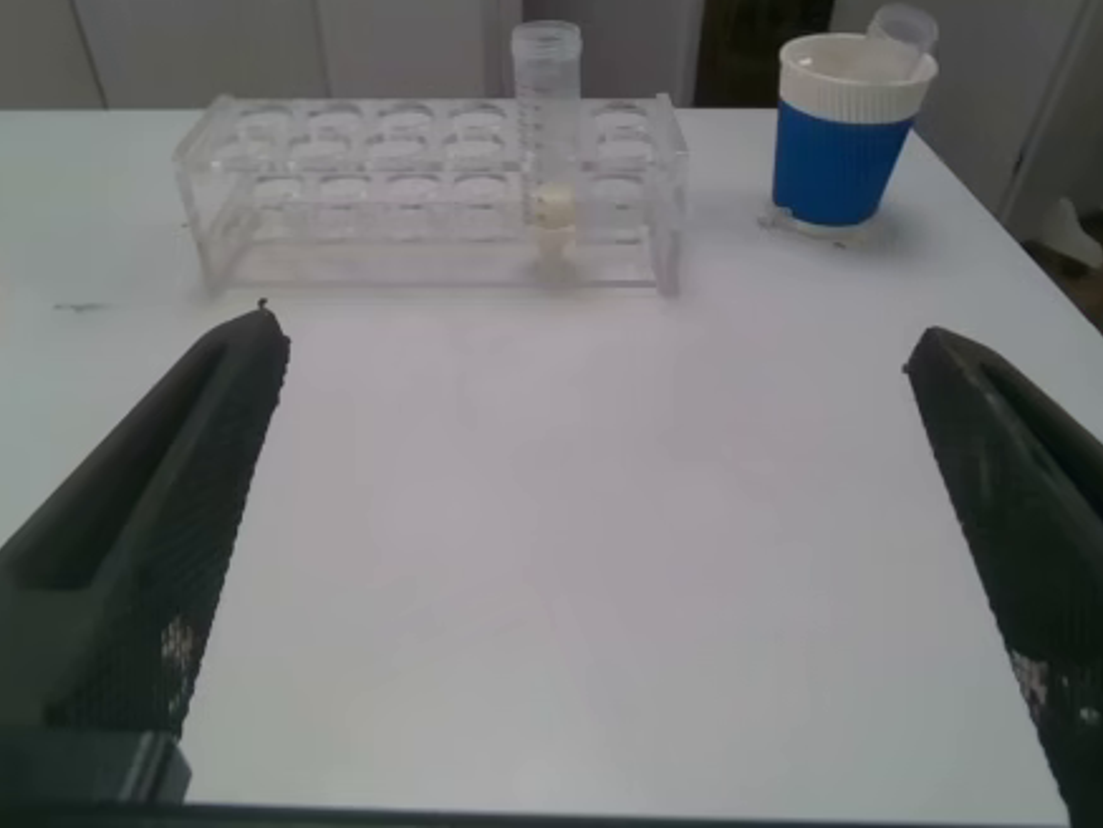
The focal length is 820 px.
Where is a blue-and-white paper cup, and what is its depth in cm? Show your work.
Pixel: (846, 117)
Edge pixels: (806, 230), (865, 40)
Size in the image = √((865 - 806)² + (230 - 40)²) = 199 px
Real size ≈ 10.6 cm
Distance = focal length · real size / size in the image = 820 · 10.6 / 199 = 43.7 cm
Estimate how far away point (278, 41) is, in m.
1.321
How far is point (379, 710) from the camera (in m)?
0.244
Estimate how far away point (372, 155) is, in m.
0.393
